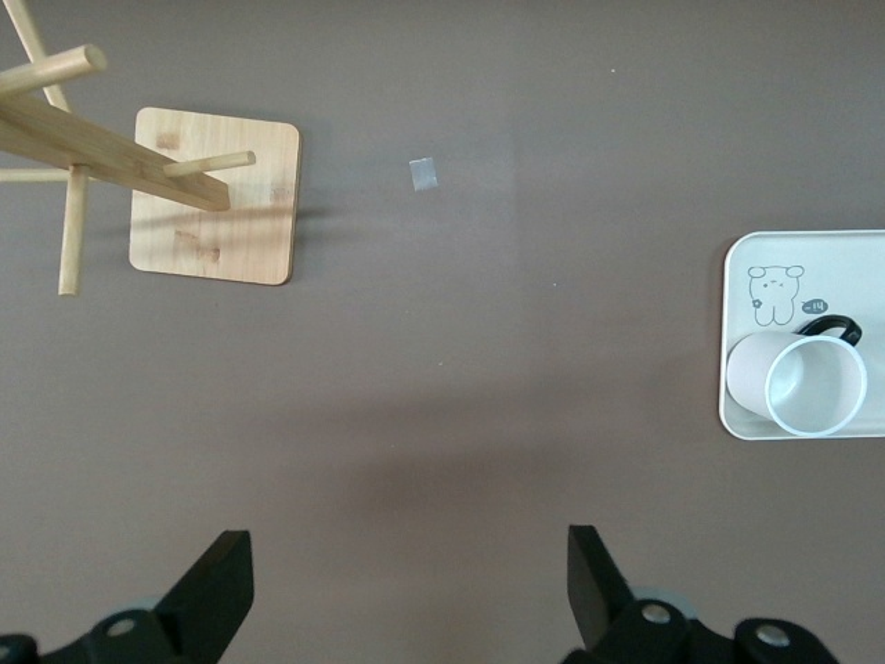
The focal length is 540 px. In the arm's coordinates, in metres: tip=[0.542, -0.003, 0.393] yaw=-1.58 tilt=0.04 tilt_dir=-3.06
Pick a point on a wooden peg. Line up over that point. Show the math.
Wooden peg: pixel (80, 61)
Spot straight below the gripper: (436, 350)
Error right in the image ~ -0.131 m
Error up in the image ~ 0.168 m
Image right, in the arm's axes = (cos(yaw), sin(yaw)) = (cos(-1.58), sin(-1.58)) = (-0.009, -1.000)
Image up, in the arm's axes = (-sin(yaw), cos(yaw)) = (1.000, -0.009)
Move = error right * image right + error up * image up = -0.131 * (-0.009, -1.000) + 0.168 * (1.000, -0.009) = (0.169, 0.129) m
Target = tip + move = (0.542, -0.003) + (0.169, 0.129) = (0.711, 0.126) m
Length of the move = sqrt(0.169**2 + 0.129**2) = 0.213 m
Lined up to begin with (within 0.02 m)? 0.213 >= 0.02, so no
